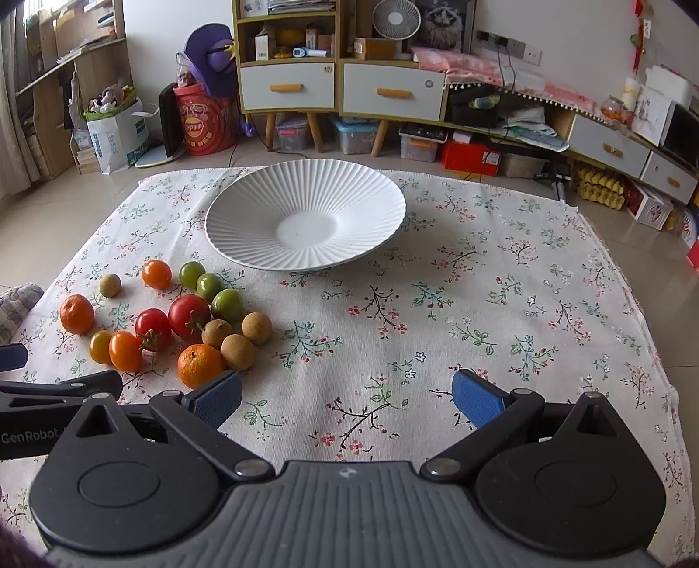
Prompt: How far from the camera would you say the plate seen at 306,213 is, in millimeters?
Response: It's about 372 millimeters away.

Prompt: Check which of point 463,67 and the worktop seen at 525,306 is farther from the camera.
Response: The more distant is point 463,67.

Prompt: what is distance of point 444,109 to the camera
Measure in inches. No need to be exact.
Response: Looks like 40 inches.

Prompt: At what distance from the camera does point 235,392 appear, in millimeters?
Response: Point 235,392 sits about 116 millimeters away.

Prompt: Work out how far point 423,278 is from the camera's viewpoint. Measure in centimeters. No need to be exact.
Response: I'd say 32 centimeters.

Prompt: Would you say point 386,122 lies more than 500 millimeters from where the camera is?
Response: yes

